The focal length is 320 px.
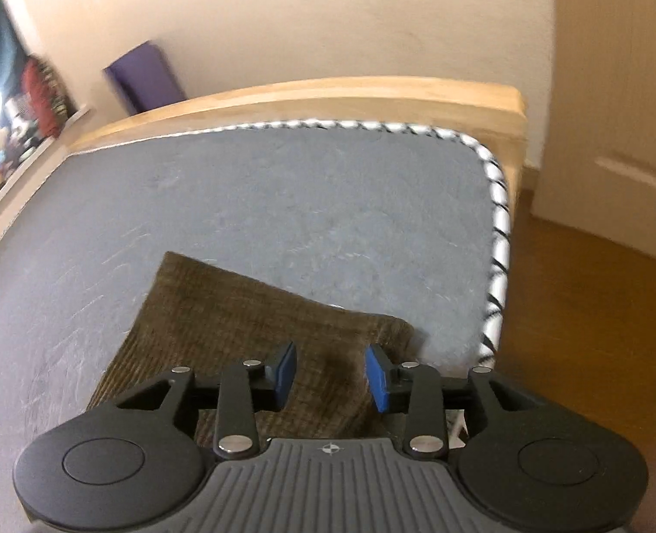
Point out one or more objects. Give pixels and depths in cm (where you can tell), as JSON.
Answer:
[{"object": "grey mattress", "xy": [291, 200], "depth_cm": 33.6}, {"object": "pants", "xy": [248, 330]}]

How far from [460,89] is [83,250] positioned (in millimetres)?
605

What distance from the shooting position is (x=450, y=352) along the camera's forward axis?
0.641ft

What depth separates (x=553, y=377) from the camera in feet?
2.034

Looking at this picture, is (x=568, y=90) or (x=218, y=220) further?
(x=568, y=90)

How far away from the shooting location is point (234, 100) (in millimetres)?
500

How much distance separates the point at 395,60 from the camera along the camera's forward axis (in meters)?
0.715

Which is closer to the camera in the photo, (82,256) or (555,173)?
(82,256)

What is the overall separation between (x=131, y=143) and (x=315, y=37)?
1.883 ft

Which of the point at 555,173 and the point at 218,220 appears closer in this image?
the point at 218,220

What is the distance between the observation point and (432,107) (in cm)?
33.1

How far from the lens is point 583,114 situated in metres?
0.532

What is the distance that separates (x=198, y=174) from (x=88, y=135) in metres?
1.050

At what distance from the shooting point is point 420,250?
0.253m

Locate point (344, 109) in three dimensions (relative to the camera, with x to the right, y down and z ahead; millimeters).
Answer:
(21, -209, 395)

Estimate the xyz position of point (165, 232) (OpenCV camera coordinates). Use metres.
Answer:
(-0.205, -0.045, 0.374)

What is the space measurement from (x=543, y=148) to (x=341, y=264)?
2.484 feet

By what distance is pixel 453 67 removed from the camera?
2.170 ft
